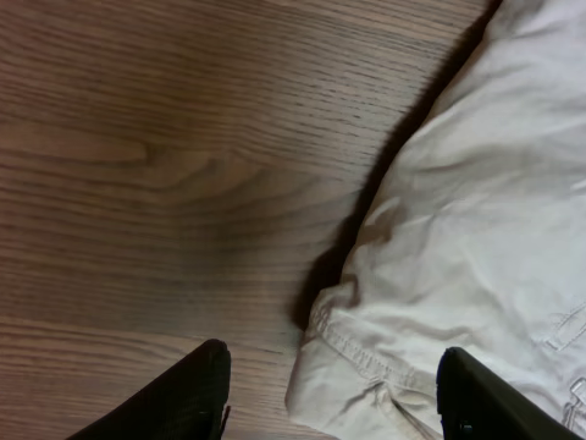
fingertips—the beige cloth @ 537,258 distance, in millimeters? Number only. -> 176
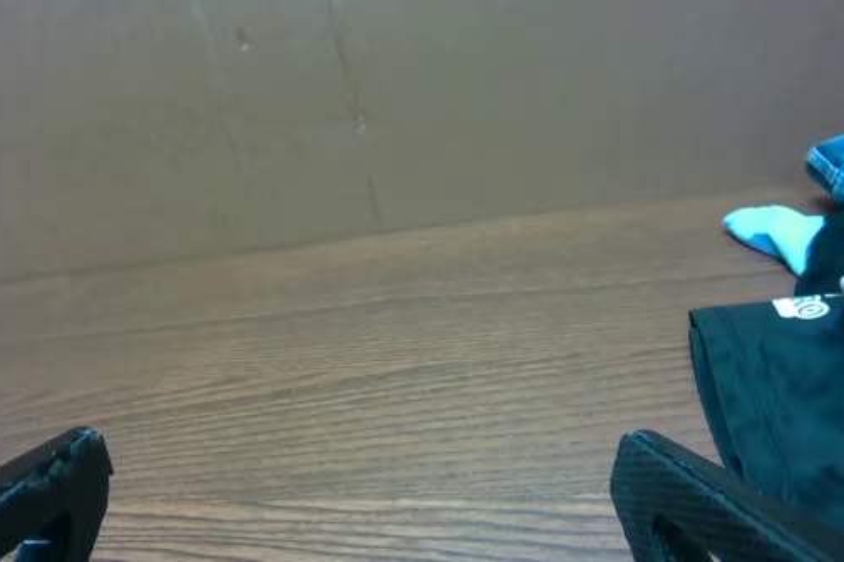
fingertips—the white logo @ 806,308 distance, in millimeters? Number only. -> 376
